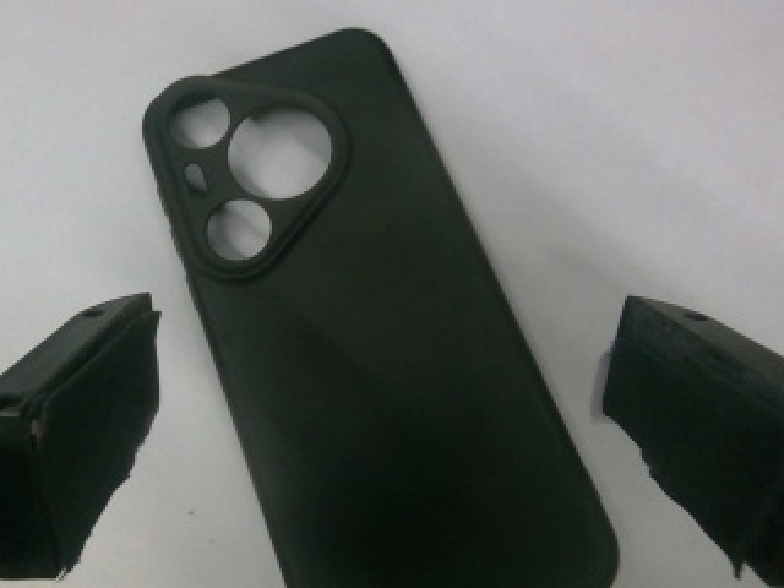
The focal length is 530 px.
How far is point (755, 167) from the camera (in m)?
0.15
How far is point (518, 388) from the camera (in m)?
0.13
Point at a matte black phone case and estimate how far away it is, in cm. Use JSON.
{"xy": [425, 483], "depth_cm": 12.6}
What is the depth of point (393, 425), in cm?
13.0
